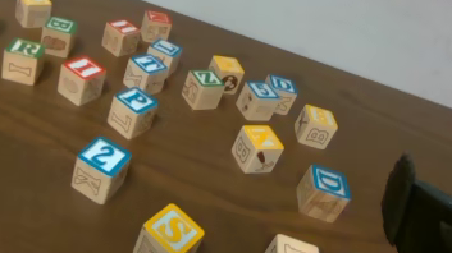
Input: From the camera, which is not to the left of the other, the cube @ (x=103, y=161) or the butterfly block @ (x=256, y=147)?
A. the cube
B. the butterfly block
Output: B. the butterfly block
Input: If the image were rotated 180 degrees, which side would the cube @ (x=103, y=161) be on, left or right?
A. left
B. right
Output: B. right
